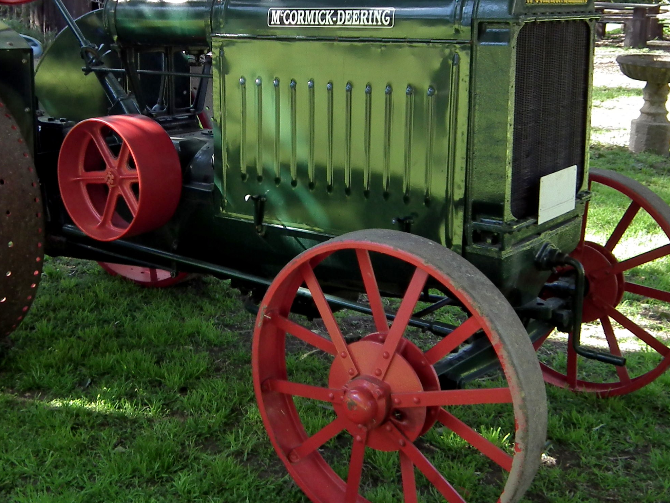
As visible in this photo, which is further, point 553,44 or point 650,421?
point 650,421

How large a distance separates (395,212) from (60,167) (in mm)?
1219

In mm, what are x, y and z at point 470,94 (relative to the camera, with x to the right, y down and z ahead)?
(351, -409, 2373)

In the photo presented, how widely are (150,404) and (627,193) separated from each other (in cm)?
180

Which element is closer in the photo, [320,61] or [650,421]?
[320,61]

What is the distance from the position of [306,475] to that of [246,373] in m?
0.88

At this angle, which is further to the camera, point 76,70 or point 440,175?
point 76,70

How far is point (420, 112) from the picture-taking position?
2.47m

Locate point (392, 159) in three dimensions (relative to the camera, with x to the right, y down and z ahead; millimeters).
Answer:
(160, -260, 2552)

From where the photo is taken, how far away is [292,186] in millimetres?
2782

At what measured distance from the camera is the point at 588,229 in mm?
5042

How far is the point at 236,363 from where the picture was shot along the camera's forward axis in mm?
3476

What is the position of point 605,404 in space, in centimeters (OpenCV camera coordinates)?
(91, 51, 324)

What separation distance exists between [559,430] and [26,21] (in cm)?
1074

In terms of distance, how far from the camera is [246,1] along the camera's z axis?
8.98 feet

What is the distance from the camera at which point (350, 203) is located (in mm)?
2678

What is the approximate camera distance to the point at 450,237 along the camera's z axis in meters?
2.51

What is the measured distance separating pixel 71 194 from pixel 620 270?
1.90 metres

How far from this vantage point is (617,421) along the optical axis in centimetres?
315

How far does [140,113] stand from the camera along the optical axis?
3275 millimetres

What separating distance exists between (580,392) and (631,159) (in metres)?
4.14
